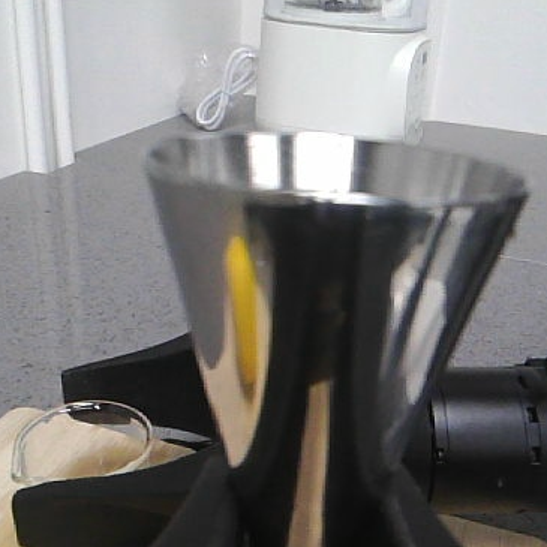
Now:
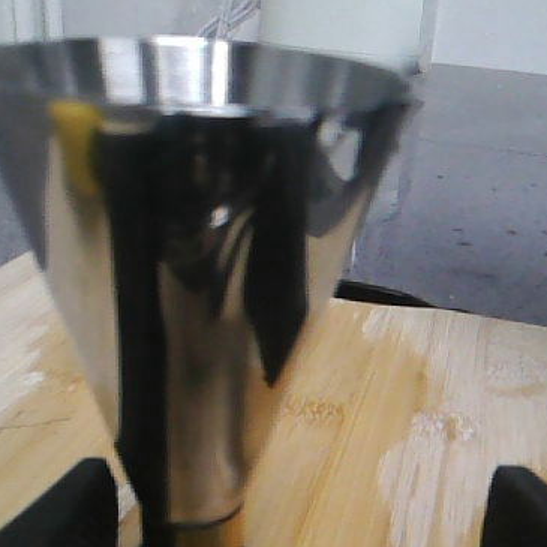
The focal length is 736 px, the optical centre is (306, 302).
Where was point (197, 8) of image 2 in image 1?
[200, 80]
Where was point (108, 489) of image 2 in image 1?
on the gripper
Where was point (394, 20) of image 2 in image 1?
[381, 103]
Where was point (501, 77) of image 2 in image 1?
[494, 139]
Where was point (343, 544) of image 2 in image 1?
out of view
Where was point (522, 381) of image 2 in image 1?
out of view
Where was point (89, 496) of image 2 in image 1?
on the gripper
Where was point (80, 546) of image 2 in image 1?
on the gripper
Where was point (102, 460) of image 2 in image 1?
on the gripper
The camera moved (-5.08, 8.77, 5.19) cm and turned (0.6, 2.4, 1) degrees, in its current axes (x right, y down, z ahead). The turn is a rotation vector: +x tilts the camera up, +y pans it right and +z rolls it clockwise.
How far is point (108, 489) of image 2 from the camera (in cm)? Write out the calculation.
In image 1: it moves with the camera, so can't triangulate
Estimated depth ≈ 10.6 cm
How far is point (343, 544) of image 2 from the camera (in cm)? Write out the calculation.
In image 1: out of view, so can't triangulate
Estimated depth ≈ 17.6 cm
